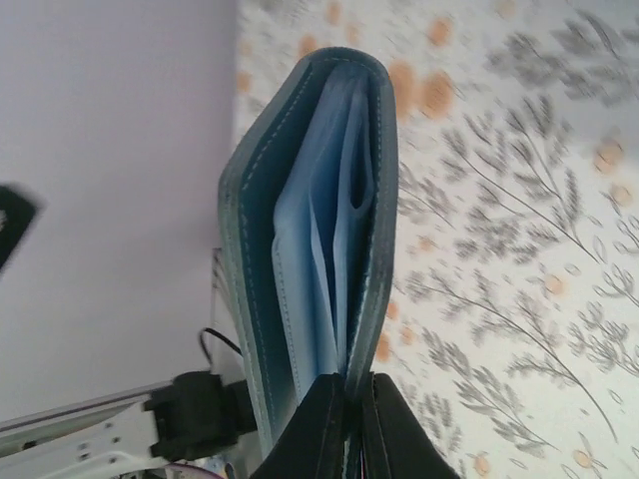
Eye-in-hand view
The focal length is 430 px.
Q1. Depth of the point at column 279, row 59 from the viewer?
A1. Around 0.471 m

Q2. From this vantage point, how far off is the point at column 504, row 137?
A2. Around 0.228 m

Q3. Is the point at column 53, row 190 nearer the camera than the point at column 335, row 149, or is it the reverse?
A3. The point at column 335, row 149

Q4. Is the point at column 630, row 51 less than 0.089 m from the camera?
A4. Nope

Q5. Let me know the depth of the point at column 467, row 327.
A5. Around 0.266 m

Q6. The point at column 335, row 149 is how far from the point at column 279, row 59?
A6. Around 0.420 m

Q7. Tell me the distance between the point at column 53, row 190 and the point at column 413, row 36.
A7. Around 0.536 m

